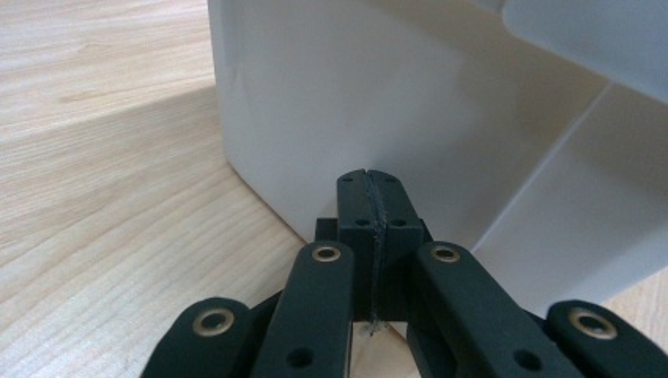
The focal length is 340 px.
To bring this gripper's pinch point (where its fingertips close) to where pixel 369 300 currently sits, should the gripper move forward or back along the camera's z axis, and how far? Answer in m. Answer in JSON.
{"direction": "back", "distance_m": 0.031}

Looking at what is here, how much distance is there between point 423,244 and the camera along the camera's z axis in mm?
77

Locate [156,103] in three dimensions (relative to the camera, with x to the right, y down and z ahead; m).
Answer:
(-0.113, -0.055, 0.216)

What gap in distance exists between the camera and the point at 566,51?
56 millimetres

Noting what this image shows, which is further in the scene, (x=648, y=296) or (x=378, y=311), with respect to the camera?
(x=648, y=296)

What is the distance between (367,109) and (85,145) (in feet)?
0.55

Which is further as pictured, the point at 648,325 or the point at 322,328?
the point at 648,325

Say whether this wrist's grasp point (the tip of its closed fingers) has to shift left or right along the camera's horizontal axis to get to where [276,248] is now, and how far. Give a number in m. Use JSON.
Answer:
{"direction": "left", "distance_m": 0.036}

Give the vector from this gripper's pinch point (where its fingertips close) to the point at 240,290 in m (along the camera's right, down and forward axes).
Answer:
(-0.048, 0.034, 0.026)

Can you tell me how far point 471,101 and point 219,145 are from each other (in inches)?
6.20

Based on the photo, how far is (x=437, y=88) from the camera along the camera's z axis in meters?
0.08

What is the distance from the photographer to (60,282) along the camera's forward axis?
0.424 ft

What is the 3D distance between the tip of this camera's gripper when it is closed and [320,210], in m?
0.03

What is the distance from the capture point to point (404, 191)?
90 millimetres

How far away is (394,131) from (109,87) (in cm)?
21.2

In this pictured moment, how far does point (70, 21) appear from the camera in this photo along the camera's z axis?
0.27m

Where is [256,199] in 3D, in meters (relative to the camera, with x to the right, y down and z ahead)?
(-0.040, 0.005, 0.175)

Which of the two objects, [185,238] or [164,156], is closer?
[185,238]

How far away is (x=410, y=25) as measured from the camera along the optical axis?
0.247ft

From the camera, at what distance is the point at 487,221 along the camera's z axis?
0.275 feet

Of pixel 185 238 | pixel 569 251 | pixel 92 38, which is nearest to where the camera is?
pixel 569 251

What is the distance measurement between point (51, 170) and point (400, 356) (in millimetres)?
182

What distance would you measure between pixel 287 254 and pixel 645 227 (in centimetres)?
12.3

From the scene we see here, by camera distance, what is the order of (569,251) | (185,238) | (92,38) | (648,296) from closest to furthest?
(569,251) → (185,238) → (648,296) → (92,38)

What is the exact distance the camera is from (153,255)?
14.4cm

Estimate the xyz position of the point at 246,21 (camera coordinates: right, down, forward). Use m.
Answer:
(-0.029, -0.055, 0.112)

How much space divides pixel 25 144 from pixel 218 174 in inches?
3.84
